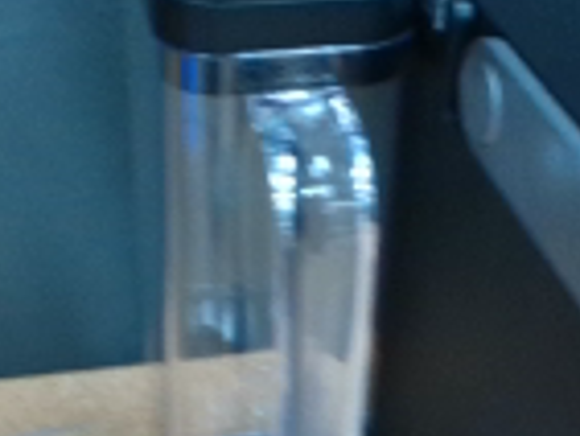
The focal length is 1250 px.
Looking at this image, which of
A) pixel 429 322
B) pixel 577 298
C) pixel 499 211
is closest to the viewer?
pixel 577 298

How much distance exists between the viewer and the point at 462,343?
370 mm

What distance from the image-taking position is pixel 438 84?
361 millimetres

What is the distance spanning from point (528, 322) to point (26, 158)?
350 millimetres

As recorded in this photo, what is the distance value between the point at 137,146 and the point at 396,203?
0.11 m

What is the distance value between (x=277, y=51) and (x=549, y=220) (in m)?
0.10

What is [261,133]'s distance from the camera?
0.35m

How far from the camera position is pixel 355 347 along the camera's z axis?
0.37 m

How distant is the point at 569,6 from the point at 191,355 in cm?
16.5

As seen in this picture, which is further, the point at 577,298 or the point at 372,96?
the point at 372,96

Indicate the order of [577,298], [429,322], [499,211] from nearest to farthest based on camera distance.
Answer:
[577,298]
[499,211]
[429,322]

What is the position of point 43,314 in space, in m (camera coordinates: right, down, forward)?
(-0.131, 0.051, 0.660)

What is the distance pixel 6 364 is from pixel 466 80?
1.326 feet

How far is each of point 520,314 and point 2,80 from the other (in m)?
0.34

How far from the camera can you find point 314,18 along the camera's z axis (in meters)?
0.35

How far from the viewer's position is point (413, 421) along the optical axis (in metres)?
0.42

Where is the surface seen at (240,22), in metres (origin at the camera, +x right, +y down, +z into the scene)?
(-0.014, -0.054, 0.347)

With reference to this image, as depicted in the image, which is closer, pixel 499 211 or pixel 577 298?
pixel 577 298

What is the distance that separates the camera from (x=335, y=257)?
35.0 cm

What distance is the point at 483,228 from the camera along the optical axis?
0.34 meters

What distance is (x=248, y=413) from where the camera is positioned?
41.9 cm

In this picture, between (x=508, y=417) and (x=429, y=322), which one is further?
(x=429, y=322)

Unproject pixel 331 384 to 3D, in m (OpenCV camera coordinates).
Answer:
(0.012, 0.050, 0.373)
